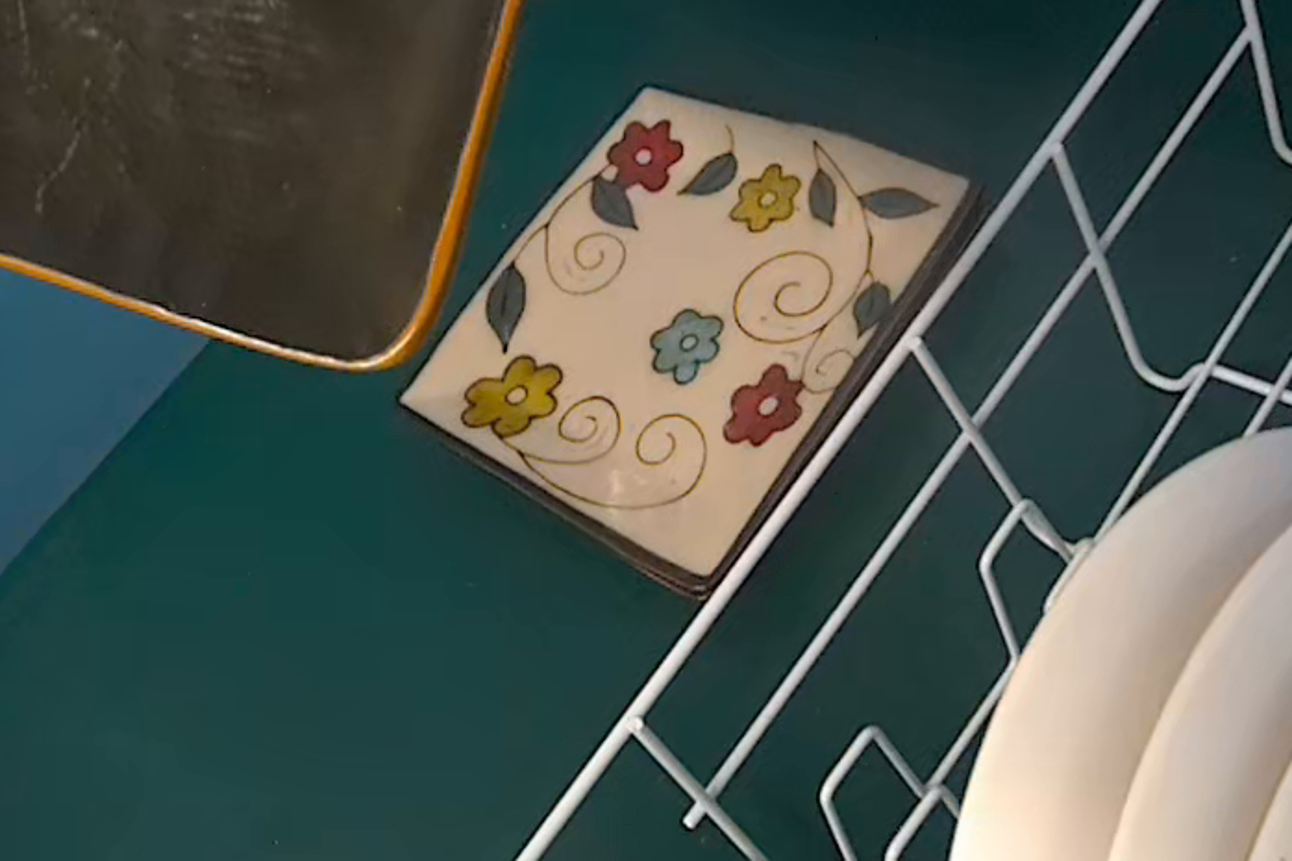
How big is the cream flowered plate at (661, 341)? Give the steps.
Actual size ≈ 20.6 cm
Edge pixels: (548, 500), (816, 132)
Size in the image = sqrt((816 - 548)^2 + (500 - 132)^2) = 455 px
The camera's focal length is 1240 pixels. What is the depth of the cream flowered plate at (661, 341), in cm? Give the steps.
Depth = focal length * actual size / size in the image = 1240 * 20.6 / 455 = 56.1 cm
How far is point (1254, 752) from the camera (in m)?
0.230
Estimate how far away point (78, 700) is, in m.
0.626
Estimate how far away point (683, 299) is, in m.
0.573
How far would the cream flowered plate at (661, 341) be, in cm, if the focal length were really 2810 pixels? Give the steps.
Depth = focal length * actual size / size in the image = 2810 * 20.6 / 455 = 127.2 cm
